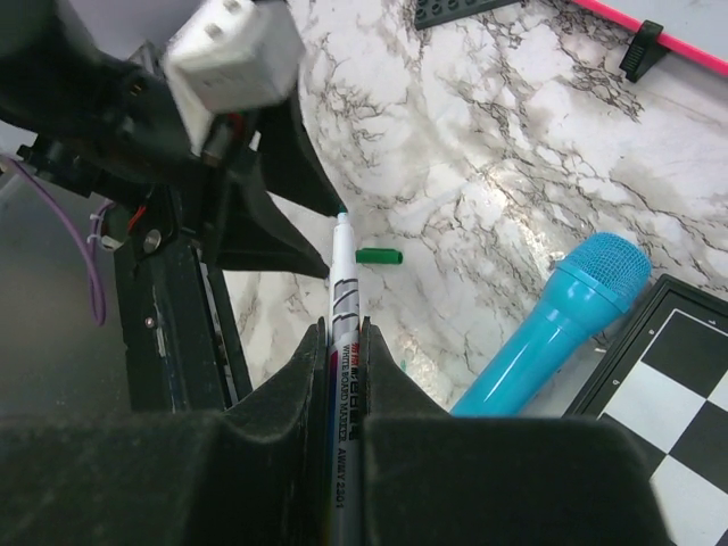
point (57, 218)/point (372, 471) closer to camera: Point (372, 471).
point (266, 193) z-depth: 25.1 centimeters.
viewer distance to point (151, 39): 70.7 centimeters.
nearer item, point (226, 266) vs point (248, 331): Point (226, 266).
point (166, 89) depth value: 24.4 centimeters.
